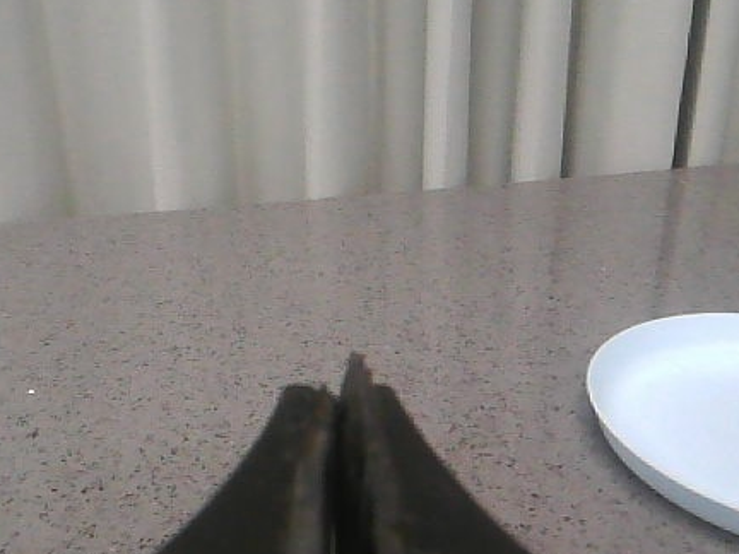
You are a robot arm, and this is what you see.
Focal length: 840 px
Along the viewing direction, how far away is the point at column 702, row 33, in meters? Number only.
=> 0.784
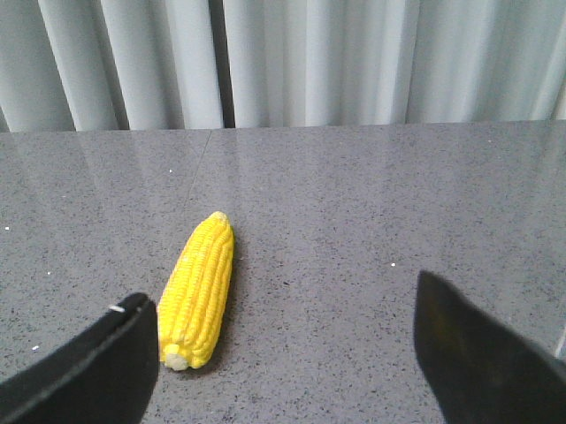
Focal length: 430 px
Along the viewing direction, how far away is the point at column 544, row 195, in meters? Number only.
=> 0.519
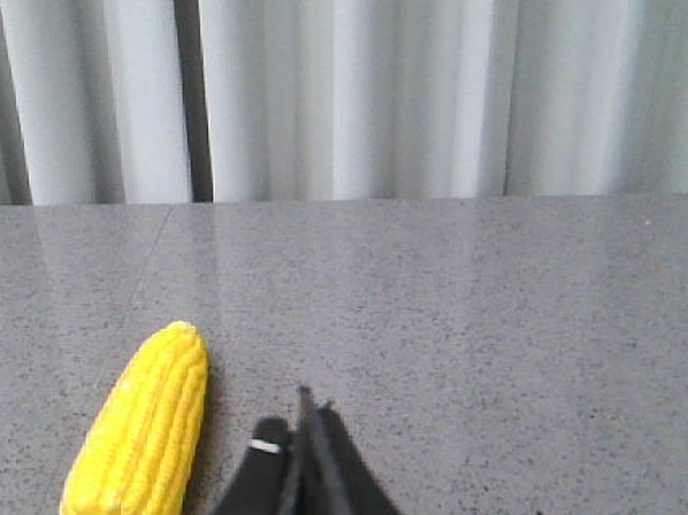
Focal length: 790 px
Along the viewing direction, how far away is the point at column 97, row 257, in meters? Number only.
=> 0.638
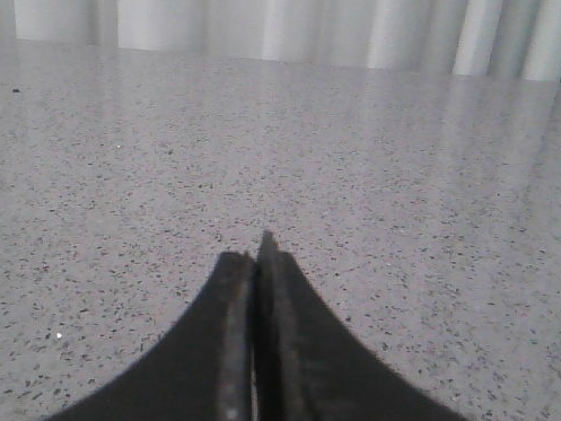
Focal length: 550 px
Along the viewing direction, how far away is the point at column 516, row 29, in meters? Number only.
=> 0.687
